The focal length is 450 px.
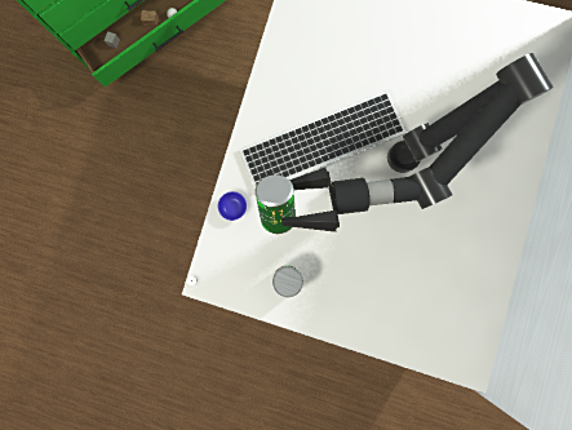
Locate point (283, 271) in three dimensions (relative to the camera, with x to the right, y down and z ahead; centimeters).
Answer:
(-0.7, 13.7, 109.9)

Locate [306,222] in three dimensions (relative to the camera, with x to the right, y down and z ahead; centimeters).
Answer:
(3.8, 1.4, 86.8)

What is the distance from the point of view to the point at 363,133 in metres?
1.224

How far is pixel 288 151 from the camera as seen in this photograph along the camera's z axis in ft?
3.998

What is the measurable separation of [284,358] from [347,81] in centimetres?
108.8

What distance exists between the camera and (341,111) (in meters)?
1.228

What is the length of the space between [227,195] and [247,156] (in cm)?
11.8

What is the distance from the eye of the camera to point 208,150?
73.06 inches

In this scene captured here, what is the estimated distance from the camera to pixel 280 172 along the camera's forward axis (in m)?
1.216

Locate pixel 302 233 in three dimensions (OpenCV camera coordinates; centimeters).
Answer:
(4.4, 4.7, 121.7)

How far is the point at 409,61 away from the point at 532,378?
32.48 inches

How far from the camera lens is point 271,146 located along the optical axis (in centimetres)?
121.8

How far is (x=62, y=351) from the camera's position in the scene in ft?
5.846

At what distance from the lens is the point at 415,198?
35.14 inches

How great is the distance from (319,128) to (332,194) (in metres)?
0.372

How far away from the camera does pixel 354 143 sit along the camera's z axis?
4.016 ft

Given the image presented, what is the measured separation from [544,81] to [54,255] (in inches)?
69.80
